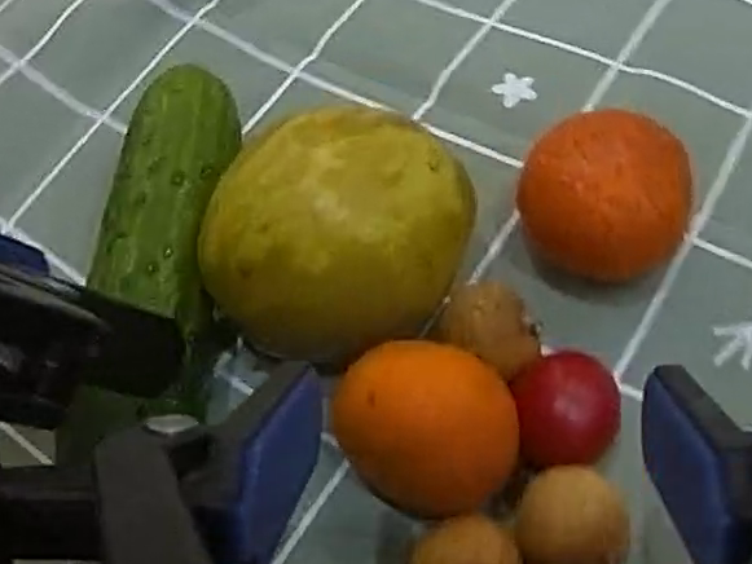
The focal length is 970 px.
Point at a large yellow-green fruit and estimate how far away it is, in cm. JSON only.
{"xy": [335, 225], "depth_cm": 21.7}
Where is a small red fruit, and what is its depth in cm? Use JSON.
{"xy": [564, 395], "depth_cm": 22.3}
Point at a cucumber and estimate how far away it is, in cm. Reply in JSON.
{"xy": [184, 120], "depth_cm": 27.1}
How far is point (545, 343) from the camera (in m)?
0.26
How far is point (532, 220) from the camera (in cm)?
25.1
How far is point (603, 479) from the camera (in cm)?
21.1
